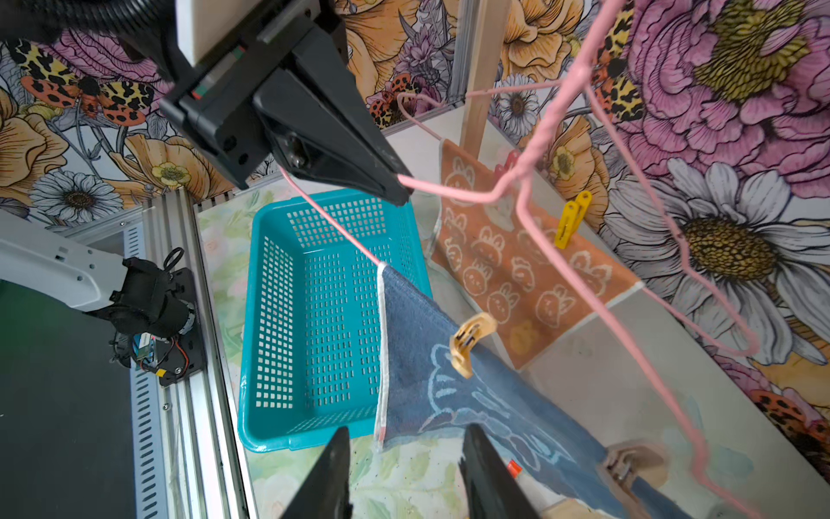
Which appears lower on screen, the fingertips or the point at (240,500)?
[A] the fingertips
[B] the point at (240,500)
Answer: B
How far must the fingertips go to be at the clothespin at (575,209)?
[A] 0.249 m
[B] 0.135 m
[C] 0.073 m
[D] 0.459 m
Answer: A
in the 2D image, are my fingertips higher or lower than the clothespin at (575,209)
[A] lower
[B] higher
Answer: A
